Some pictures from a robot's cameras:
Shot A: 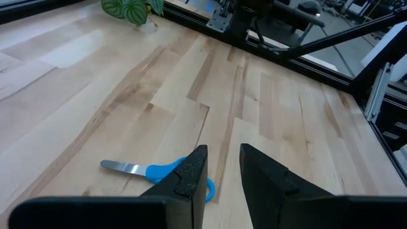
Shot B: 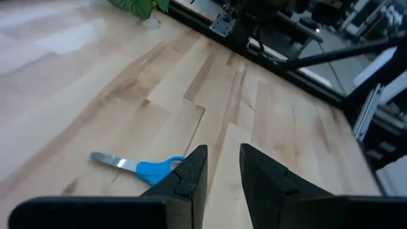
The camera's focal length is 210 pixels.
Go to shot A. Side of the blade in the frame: left.
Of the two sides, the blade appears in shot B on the left.
